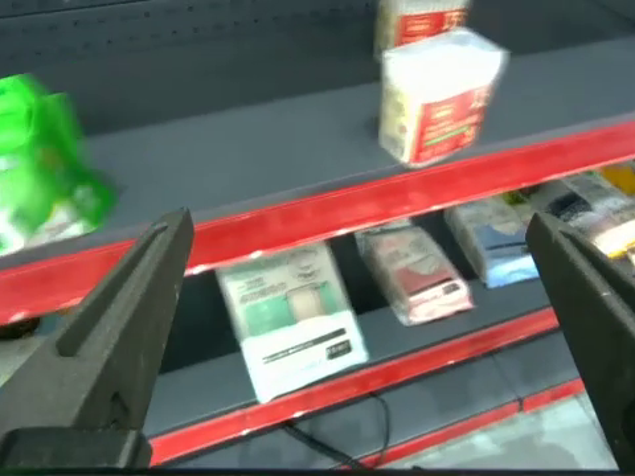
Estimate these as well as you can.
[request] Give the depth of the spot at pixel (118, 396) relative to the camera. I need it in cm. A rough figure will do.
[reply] about 9cm
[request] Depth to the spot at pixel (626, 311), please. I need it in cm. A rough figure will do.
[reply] about 9cm
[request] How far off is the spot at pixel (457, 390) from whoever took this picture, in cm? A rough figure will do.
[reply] about 100cm
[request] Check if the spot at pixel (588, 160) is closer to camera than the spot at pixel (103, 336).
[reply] no
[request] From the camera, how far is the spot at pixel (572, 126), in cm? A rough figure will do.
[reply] about 38cm
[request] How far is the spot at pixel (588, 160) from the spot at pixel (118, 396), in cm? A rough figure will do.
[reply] about 44cm
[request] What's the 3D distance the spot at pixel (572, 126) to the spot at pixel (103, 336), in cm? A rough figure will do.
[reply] about 41cm
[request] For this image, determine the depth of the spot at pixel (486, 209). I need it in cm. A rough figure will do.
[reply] about 81cm
